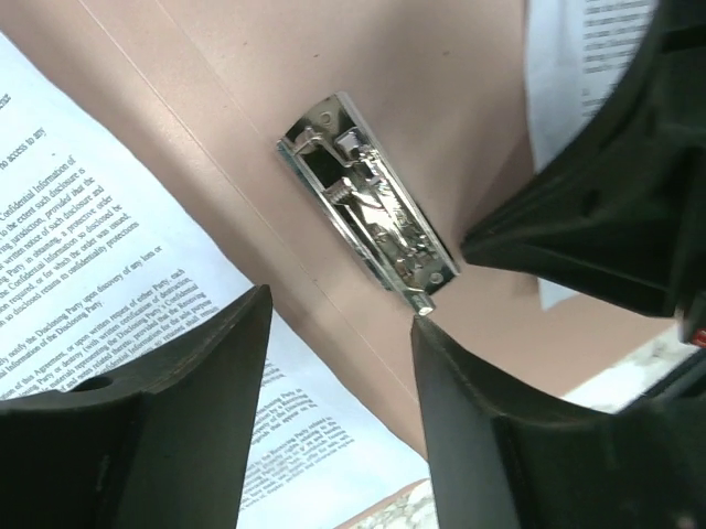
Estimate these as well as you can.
From the viewpoint of this photo, the clip at (370, 209) is 184 mm away.
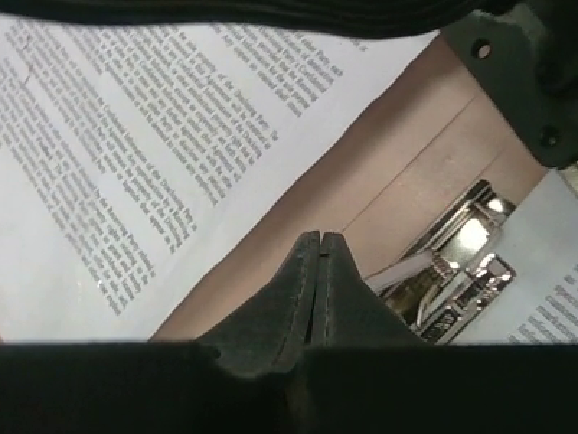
From the viewpoint of this photo, pixel (69, 260) is 251 mm away.
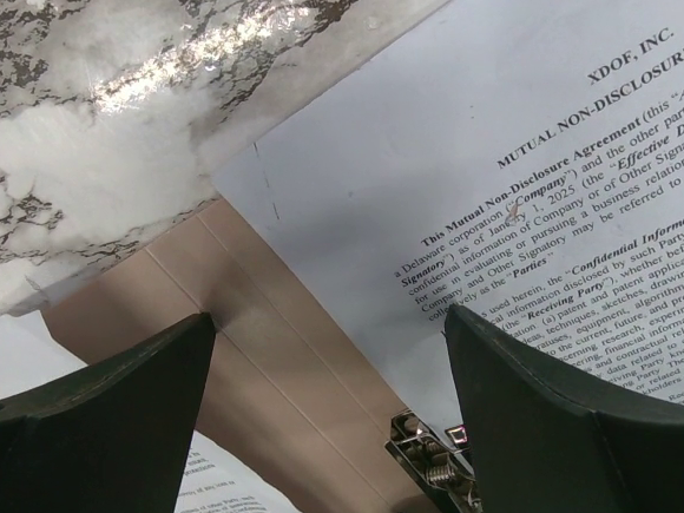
From the viewpoint of this photo, the metal clip at (436, 459) is 184 mm away.
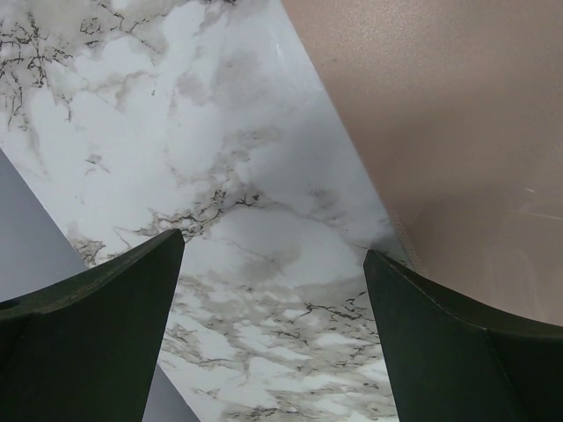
From the viewpoint of this photo, pixel (339, 322) is 179 mm away.
